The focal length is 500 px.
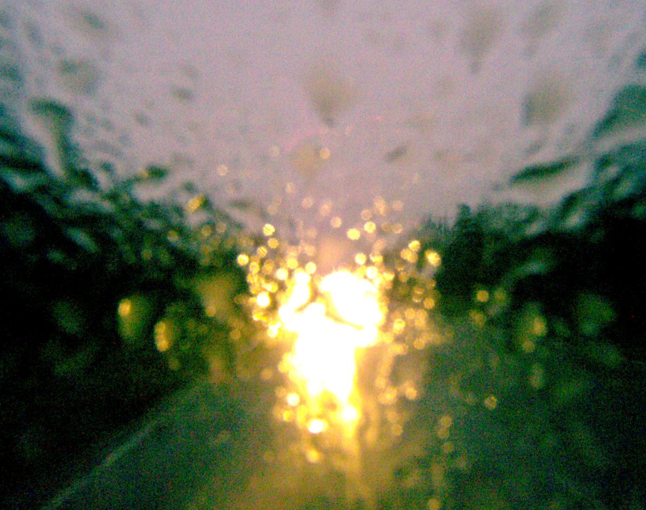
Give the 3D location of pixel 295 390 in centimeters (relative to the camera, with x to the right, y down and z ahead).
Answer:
(-47, 224, 801)

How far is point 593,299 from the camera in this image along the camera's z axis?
1867 cm

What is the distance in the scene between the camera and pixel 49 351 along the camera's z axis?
1234cm

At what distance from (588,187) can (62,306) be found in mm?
18817

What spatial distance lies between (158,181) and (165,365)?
2340 inches

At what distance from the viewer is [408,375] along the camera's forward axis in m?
9.07

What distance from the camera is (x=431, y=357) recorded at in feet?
37.3

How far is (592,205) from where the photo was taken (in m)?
22.3

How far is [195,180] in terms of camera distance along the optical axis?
145ft

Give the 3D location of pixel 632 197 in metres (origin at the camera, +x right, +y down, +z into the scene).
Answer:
(11.56, -2.12, 18.79)

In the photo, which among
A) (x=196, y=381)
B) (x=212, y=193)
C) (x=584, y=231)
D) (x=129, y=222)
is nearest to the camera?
(x=196, y=381)

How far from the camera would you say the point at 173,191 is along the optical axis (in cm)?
4636

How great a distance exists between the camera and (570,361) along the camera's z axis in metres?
10.2

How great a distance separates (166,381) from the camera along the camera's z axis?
29.8 ft

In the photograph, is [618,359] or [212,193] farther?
[212,193]

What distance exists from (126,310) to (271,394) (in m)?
14.1

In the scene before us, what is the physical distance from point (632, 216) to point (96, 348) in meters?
19.1

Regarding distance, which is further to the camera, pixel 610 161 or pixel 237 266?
pixel 237 266

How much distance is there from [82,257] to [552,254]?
1964 cm

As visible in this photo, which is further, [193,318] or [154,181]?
[154,181]

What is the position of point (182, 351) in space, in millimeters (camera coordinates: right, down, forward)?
(-4152, 2847, 14394)

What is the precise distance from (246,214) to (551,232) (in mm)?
41747

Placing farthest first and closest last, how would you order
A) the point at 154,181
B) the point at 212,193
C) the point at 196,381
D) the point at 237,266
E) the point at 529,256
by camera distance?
the point at 154,181 > the point at 237,266 > the point at 212,193 > the point at 529,256 > the point at 196,381
